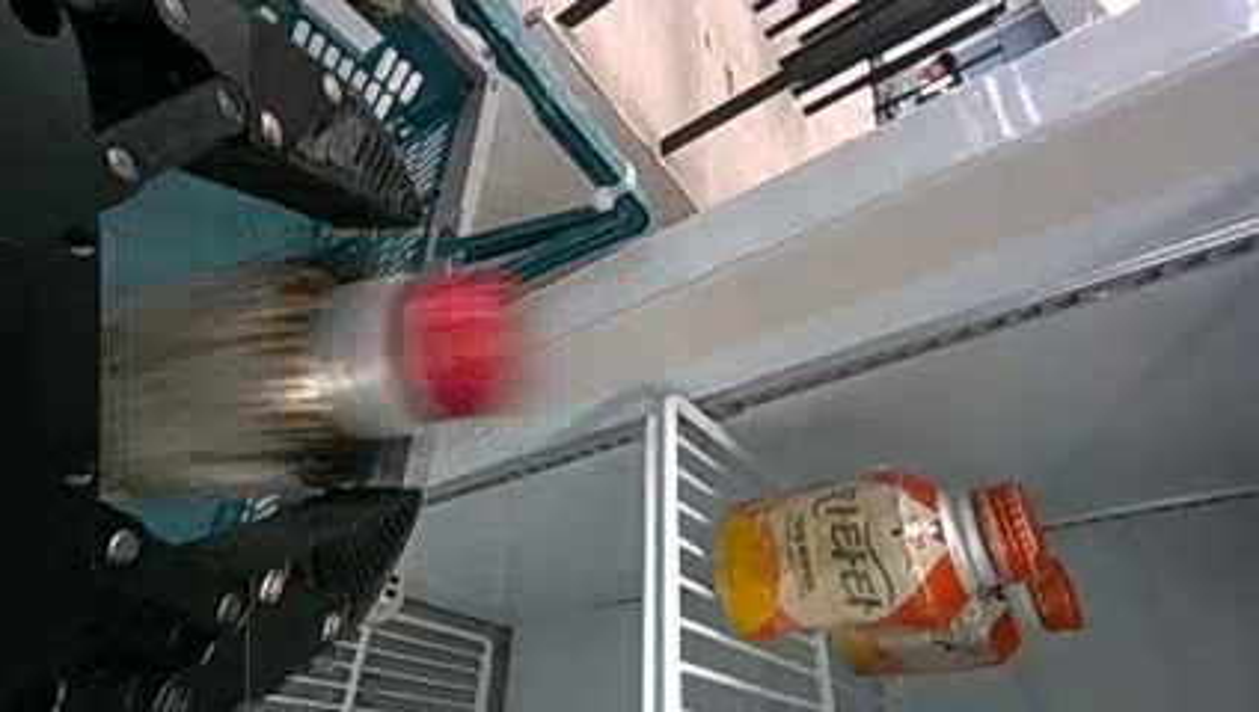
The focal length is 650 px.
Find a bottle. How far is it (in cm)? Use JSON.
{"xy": [862, 553], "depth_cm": 25.3}
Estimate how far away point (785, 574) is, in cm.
27.0
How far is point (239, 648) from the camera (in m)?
0.103
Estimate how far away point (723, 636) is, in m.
0.286
